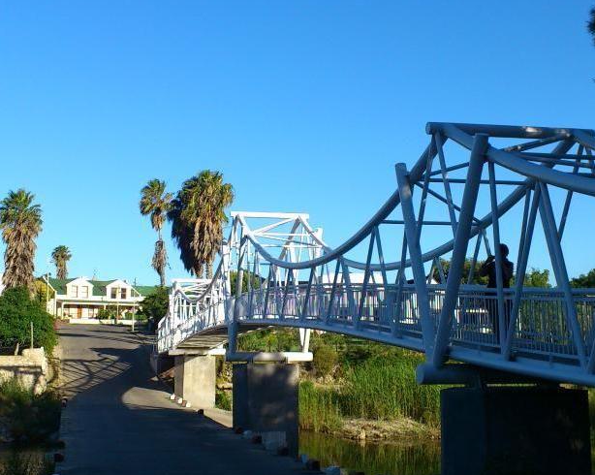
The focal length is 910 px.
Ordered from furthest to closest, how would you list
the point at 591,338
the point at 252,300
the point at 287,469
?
the point at 252,300
the point at 287,469
the point at 591,338

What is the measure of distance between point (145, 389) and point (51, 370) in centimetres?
526

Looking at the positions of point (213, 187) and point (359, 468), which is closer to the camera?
point (359, 468)

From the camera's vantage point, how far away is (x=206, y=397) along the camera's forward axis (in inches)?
1845

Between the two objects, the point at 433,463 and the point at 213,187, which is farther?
the point at 213,187

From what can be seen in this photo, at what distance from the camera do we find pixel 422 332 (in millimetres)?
16171

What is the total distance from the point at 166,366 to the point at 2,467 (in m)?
35.1

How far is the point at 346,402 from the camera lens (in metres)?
38.5

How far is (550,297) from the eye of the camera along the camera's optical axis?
12962 mm

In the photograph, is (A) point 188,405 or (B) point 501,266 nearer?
(B) point 501,266

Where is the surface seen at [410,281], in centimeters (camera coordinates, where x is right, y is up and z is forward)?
(251, -98, 2028)

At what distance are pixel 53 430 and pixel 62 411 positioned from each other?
17.8ft

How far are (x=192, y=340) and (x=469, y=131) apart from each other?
3177 cm

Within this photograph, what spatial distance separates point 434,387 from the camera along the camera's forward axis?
35794 millimetres

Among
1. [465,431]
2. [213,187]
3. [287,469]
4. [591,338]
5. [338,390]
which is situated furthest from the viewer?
[213,187]

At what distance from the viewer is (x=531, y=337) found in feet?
42.3

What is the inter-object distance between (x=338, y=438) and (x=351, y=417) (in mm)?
2488

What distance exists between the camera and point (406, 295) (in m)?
18.3

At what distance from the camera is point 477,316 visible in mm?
14484

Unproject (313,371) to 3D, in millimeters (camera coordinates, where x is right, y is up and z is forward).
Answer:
(838, -7041, 47768)

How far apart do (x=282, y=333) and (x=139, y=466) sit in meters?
34.5

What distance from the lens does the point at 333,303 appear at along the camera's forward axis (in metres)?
23.2

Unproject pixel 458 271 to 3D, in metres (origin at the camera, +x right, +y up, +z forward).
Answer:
(2.32, -0.49, 13.09)
